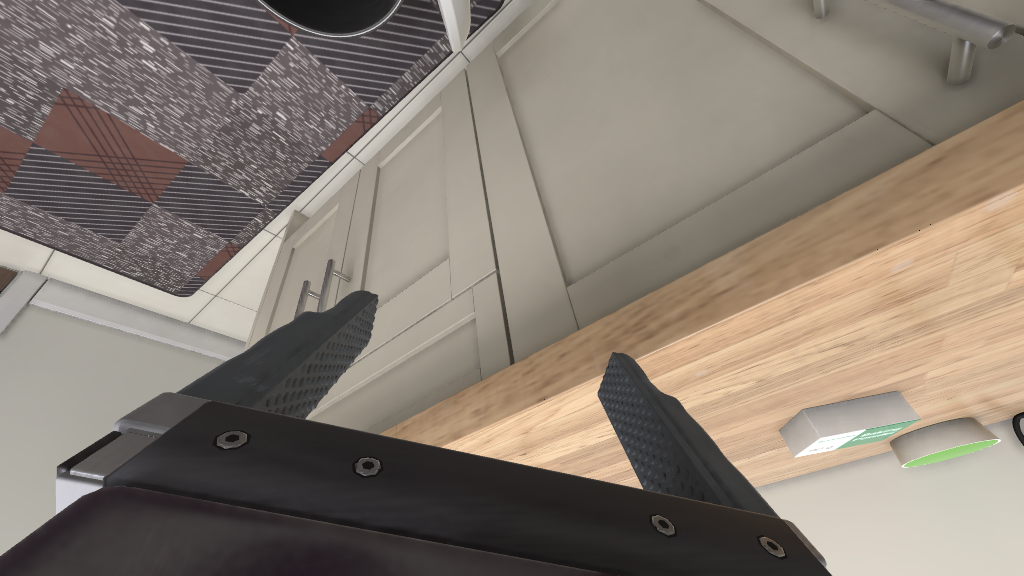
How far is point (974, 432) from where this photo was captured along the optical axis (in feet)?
1.554

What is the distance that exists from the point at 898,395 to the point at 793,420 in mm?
90

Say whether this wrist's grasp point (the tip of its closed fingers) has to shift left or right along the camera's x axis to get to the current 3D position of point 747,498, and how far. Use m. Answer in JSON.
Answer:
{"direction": "right", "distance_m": 0.069}

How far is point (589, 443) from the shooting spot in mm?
357

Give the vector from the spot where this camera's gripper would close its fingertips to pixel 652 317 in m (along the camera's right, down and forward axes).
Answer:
(0.099, -0.009, 0.067)

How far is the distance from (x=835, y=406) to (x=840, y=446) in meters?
0.056

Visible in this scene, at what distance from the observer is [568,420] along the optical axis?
306mm

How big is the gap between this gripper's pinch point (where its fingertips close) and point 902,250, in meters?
0.208

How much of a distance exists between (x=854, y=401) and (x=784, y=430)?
0.223 ft

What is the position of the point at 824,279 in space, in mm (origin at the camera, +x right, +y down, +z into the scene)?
(163, -4, 204)

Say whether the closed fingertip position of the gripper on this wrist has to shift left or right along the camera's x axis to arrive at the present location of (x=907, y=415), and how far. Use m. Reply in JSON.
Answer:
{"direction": "right", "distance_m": 0.365}

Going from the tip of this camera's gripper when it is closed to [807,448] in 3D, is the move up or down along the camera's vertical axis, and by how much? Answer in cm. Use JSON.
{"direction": "down", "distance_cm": 12.6}

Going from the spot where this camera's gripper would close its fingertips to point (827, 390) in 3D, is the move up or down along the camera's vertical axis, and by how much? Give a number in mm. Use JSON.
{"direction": "down", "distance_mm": 61}

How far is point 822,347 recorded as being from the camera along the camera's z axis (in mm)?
269

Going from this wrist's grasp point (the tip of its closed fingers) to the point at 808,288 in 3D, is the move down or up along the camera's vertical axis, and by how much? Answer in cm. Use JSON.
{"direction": "up", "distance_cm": 2.7}

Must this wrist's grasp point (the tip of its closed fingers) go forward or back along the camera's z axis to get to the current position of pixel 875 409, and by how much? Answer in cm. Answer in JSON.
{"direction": "forward", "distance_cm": 17.5}

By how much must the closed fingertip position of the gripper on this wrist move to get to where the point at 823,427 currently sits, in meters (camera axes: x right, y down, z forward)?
(0.293, 0.099, 0.172)

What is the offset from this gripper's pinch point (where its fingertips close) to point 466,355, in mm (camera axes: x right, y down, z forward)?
(-39, 44, 233)

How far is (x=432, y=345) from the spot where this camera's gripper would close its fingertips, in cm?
29.3

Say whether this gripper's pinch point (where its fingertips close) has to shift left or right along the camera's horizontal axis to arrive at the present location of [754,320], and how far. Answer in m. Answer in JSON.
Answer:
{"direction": "right", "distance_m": 0.150}
